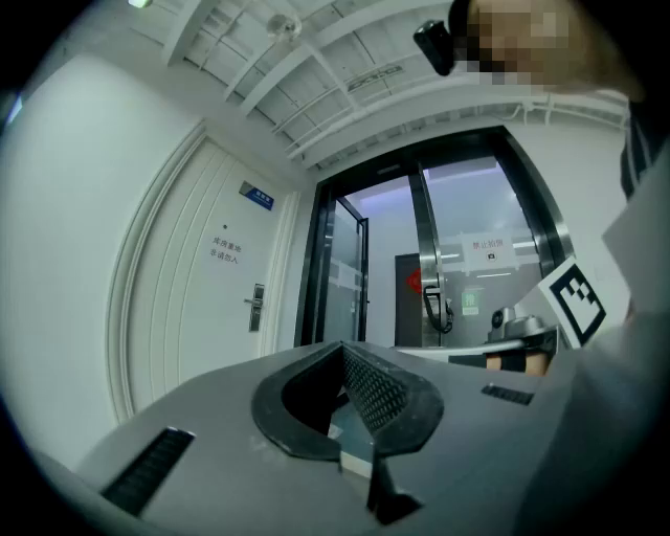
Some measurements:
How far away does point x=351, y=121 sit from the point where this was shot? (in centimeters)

99.4 centimeters.

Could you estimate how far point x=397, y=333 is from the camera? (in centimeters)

I'd estimate 327.9 centimeters.

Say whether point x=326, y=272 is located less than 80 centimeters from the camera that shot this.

no

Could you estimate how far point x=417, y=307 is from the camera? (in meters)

Looks like 3.199 meters.

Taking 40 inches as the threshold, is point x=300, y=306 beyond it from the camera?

yes

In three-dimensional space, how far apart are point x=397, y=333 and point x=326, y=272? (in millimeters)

Estimated: 2829 millimeters.

